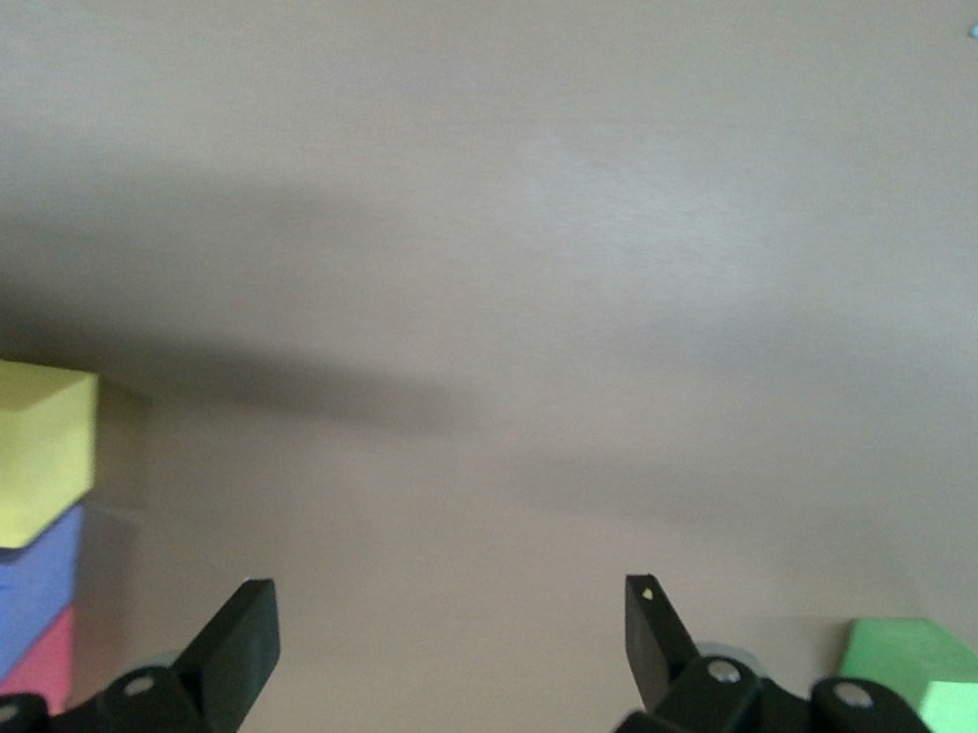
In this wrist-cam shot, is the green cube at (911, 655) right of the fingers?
yes

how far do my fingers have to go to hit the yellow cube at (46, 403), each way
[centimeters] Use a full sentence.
In the end effector's own frame, reaching the yellow cube at (46, 403) takes a move of 18.5 cm left, 3.3 cm up and 10.1 cm forward.

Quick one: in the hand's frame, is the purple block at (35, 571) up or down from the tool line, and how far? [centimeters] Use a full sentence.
The up/down move of the end effector in its own frame that lines it up with the purple block at (35, 571) is 5.1 cm down.

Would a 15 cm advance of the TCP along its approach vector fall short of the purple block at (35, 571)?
no

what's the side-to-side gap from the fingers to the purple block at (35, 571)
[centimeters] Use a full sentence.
I need to move sideways to line up with the purple block at (35, 571), and the move is 20.7 cm left.

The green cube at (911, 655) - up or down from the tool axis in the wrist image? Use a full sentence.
From the wrist cam's viewpoint, getting the tool on the green cube at (911, 655) means going down.

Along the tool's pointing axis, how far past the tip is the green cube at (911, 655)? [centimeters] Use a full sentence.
The axial distance from the jaws to the green cube at (911, 655) is 19.0 cm.

